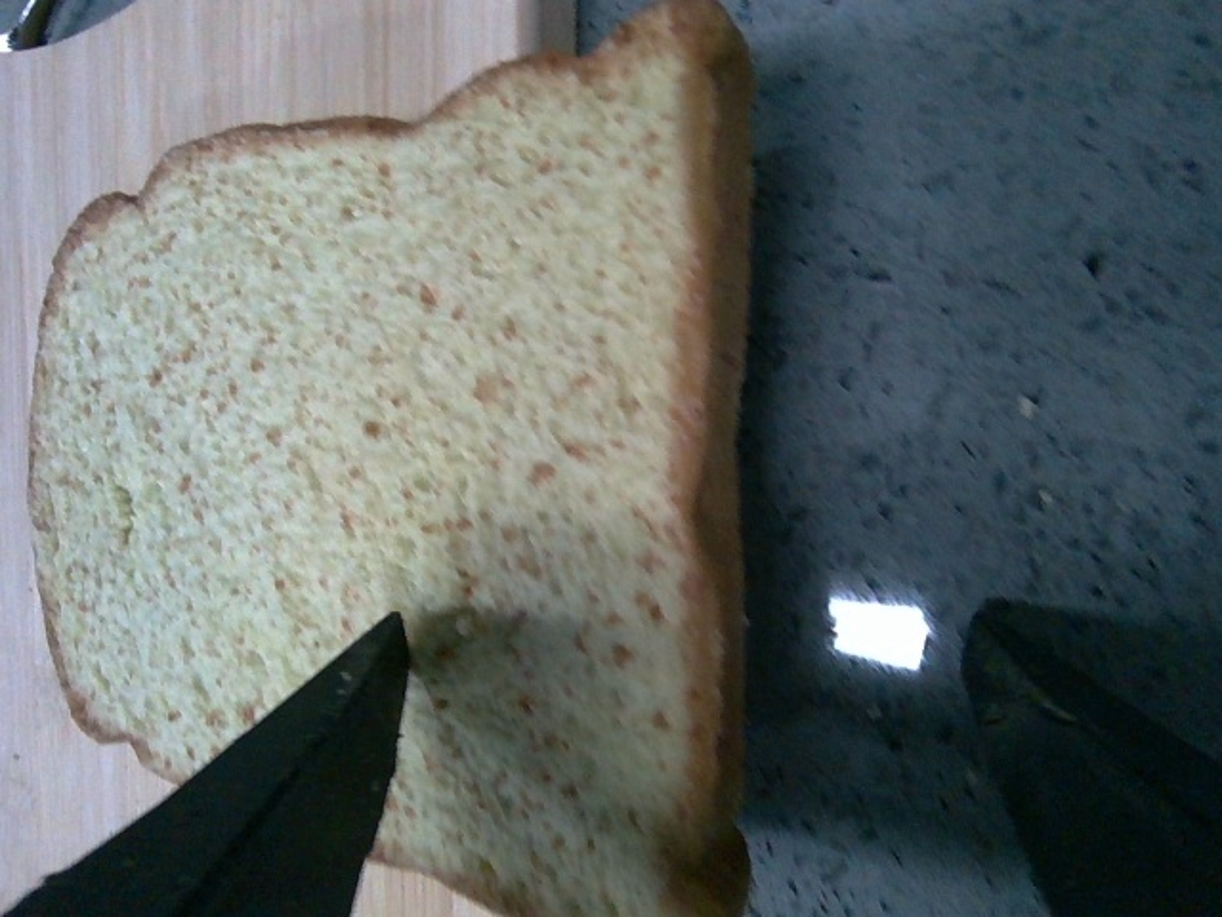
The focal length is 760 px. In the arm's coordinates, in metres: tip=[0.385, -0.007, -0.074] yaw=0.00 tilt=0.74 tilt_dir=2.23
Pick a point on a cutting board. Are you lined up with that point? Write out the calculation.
Cutting board: at (172, 71)
Spot straight below the gripper: (671, 638)
Gap right in the picture ≈ -0.108 m
Gap up in the picture ≈ 0.101 m
Picture right, in the arm's axes = (cos(yaw), sin(yaw)) = (cos(0.00), sin(0.00)) = (1.000, 0.000)
Picture up, in the arm's axes = (-sin(yaw), cos(yaw)) = (0.000, 1.000)
Move = gap right × picture right + gap up × picture up = -0.108 × (1.000, 0.000) + 0.101 × (0.000, 1.000) = (-0.108, 0.101) m
New position = tip + move = (0.385, -0.007) + (-0.108, 0.101) = (0.277, 0.094) m
Length of the move = √((-0.108)² + 0.101²) = 0.148 m
Lined up (within 0.02 m)? 0.148 ≥ 0.02, so no
